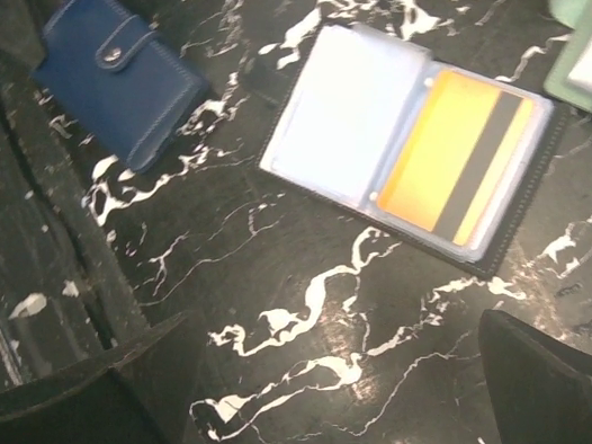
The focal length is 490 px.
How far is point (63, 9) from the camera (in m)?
0.305
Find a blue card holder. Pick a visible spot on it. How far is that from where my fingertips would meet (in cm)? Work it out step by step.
Where the fingertips would meet: at (341, 320), depth ≈ 14.9 cm
Blue card holder: at (113, 74), depth ≈ 29.7 cm
Forward = object depth - fingertip depth = 29.7 - 14.9 = 14.8 cm
Right of the fingertips ≈ -14.2 cm
Down from the fingertips ≈ -13.1 cm
Straight-line distance = √(forward² + right² + down²) = √(14.8² + (-14.2)² + (-13.1)²) = 24.3 cm
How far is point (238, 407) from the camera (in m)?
0.296
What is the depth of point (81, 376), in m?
0.092
